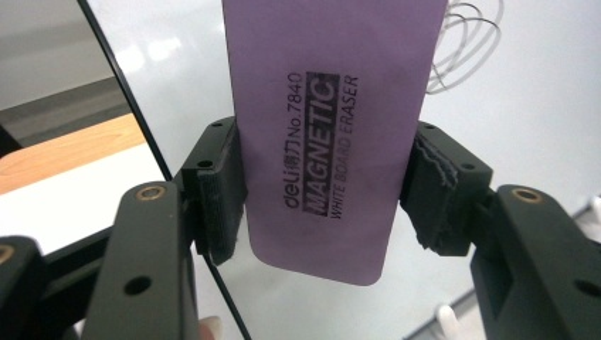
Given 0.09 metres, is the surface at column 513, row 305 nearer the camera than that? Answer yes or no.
yes
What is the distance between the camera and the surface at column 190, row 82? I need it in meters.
0.140 metres
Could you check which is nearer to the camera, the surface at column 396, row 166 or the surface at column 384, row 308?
the surface at column 396, row 166
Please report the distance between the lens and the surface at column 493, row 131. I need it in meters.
0.203 metres
